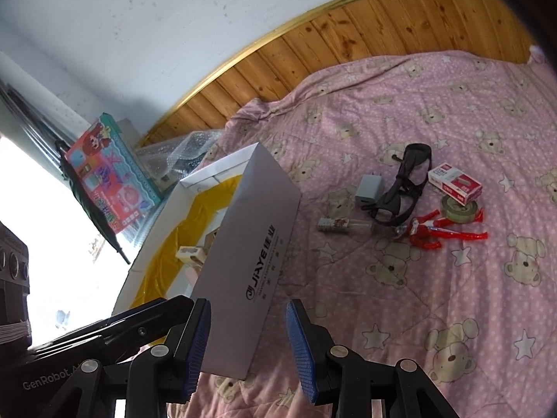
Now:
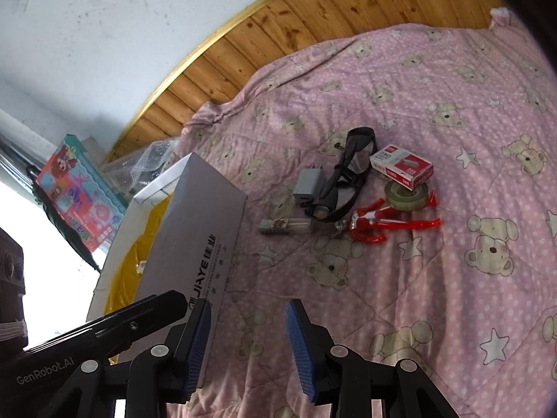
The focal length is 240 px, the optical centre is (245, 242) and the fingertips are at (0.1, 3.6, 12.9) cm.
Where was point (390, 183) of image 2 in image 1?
[445, 197]
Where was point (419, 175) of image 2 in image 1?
[471, 193]
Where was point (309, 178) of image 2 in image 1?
[371, 183]
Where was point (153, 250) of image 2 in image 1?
[218, 232]
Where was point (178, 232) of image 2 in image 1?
[243, 219]
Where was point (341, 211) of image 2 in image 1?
[402, 217]
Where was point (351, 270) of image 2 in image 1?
[410, 271]
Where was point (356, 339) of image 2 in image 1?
[414, 334]
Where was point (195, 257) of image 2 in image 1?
[256, 245]
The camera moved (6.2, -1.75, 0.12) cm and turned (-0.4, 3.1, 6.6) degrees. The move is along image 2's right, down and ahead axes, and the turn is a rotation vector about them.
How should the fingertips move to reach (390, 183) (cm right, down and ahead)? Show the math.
Match in image 1: (445, 197)
Lens distortion: too large to triangulate
Depth ≈ 21.2 cm
Right of the camera ≈ 15.2 cm
Down from the camera ≈ -6.2 cm
Offset = (right, down, depth) − fingertips = (15.2, -6.2, 21.2) − (0.1, 3.6, 12.9) = (15.1, -9.8, 8.3) cm
Between the fingers? no
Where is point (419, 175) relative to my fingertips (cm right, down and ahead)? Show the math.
Match in image 1: (471, 193)
Lens distortion: too large to triangulate
Depth ≈ 17.8 cm
Right of the camera ≈ 16.7 cm
Down from the camera ≈ -6.4 cm
Offset = (right, down, depth) − fingertips = (16.7, -6.4, 17.8) − (0.1, 3.6, 12.9) = (16.6, -10.0, 4.9) cm
Between the fingers? no
